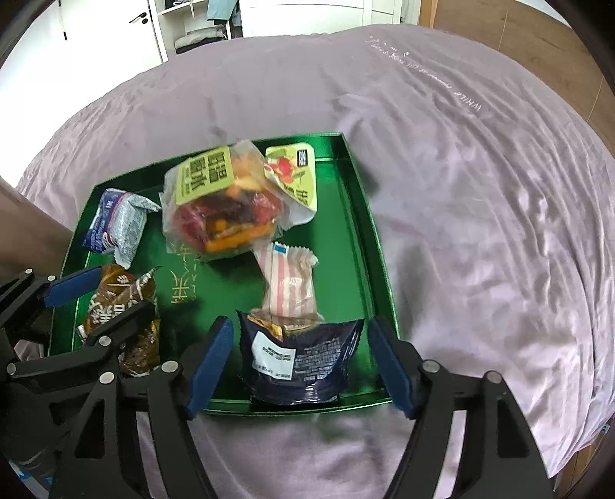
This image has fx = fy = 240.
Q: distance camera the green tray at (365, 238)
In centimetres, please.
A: 16.5cm
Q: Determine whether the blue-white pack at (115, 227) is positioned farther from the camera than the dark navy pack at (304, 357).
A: Yes
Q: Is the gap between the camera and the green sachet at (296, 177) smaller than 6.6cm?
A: No
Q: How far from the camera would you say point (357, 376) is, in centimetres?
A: 13.2cm
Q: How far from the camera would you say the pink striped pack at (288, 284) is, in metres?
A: 0.144m
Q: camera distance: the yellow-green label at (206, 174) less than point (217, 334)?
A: No
